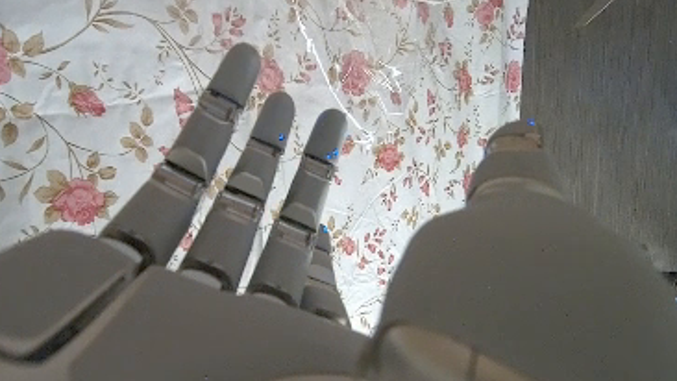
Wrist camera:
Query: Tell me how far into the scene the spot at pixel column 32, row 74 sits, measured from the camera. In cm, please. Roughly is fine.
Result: Approximately 46cm.
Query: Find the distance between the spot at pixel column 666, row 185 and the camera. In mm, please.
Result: Approximately 1768mm.
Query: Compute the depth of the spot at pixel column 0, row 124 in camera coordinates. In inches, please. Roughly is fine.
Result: Approximately 17in.
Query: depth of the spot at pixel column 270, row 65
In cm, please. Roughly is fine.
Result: Approximately 67cm.
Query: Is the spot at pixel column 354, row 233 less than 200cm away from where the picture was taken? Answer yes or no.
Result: Yes.
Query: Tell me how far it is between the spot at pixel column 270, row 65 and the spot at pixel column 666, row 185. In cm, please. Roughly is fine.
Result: Approximately 180cm.
